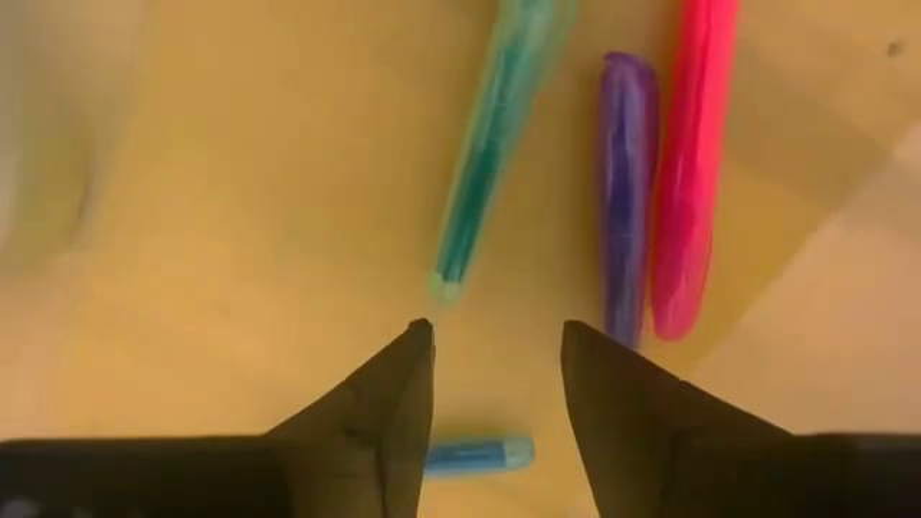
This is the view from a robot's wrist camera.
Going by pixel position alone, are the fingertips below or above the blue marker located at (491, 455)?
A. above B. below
A
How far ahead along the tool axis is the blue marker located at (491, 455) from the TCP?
1.8 cm
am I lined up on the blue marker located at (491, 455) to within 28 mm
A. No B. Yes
A
